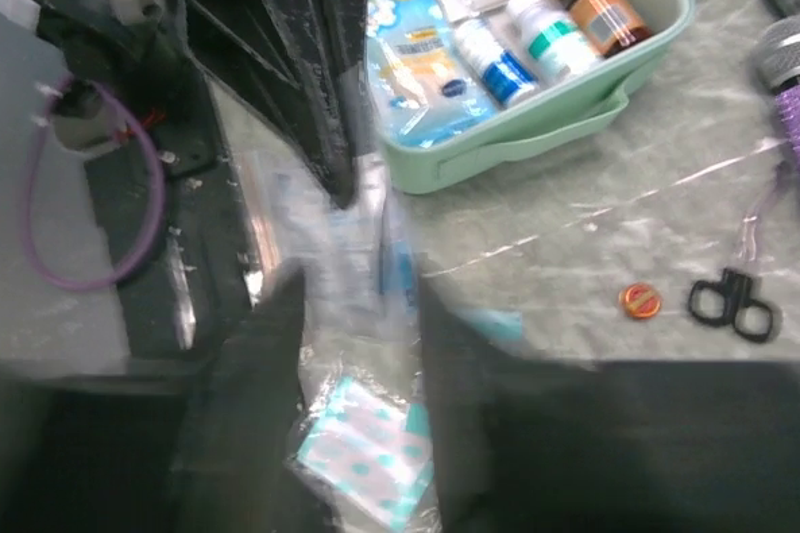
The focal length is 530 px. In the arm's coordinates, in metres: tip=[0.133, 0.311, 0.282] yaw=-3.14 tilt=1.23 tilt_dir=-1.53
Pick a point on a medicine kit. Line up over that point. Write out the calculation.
Medicine kit: at (525, 6)
Where the gripper would land: (361, 274)
Offset right in the image ≈ 0.099 m
Offset up in the image ≈ 0.272 m
Image right, in the arm's axes = (cos(yaw), sin(yaw)) = (cos(-3.14), sin(-3.14)) = (-1.000, -0.002)
Image up, in the arm's axes = (-sin(yaw), cos(yaw)) = (0.002, -1.000)
Move = offset right × image right + offset up × image up = 0.099 × (-1.000, -0.002) + 0.272 × (0.002, -1.000) = (-0.098, -0.272) m
Target = tip + move = (0.133, 0.311) + (-0.098, -0.272) = (0.035, 0.039) m
Length of the move = √((-0.098)² + (-0.272)²) = 0.289 m
Already lined up (within 0.02 m)? 0.289 ≥ 0.02, so no
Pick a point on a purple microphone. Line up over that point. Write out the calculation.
Purple microphone: at (777, 50)
Where the gripper would land: (361, 274)
Offset right in the image ≈ 0.288 m
Offset up in the image ≈ 0.223 m
Image right, in the arm's axes = (cos(yaw), sin(yaw)) = (cos(-3.14), sin(-3.14)) = (-1.000, -0.002)
Image up, in the arm's axes = (-sin(yaw), cos(yaw)) = (0.002, -1.000)
Move = offset right × image right + offset up × image up = 0.288 × (-1.000, -0.002) + 0.223 × (0.002, -1.000) = (-0.288, -0.224) m
Target = tip + move = (0.133, 0.311) + (-0.288, -0.224) = (-0.155, 0.087) m
Length of the move = √((-0.288)² + (-0.224)²) = 0.365 m
Already lined up (within 0.02 m)? 0.365 ≥ 0.02, so no
